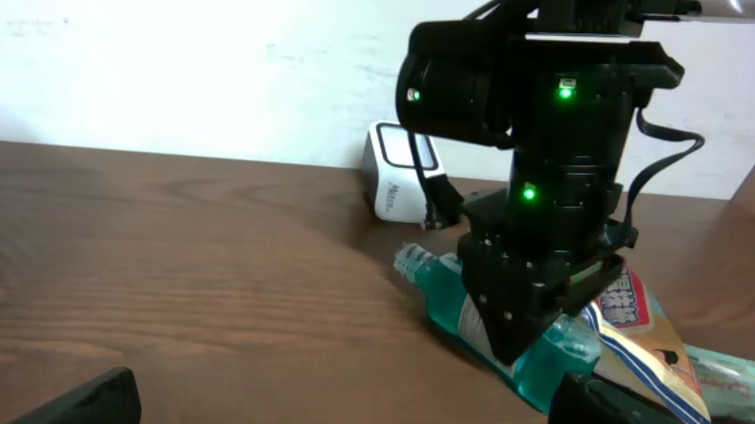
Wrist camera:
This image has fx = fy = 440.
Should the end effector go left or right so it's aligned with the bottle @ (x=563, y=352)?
right

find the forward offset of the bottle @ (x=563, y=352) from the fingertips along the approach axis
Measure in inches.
Approx. 6 in.

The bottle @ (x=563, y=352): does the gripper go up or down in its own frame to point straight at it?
Down.

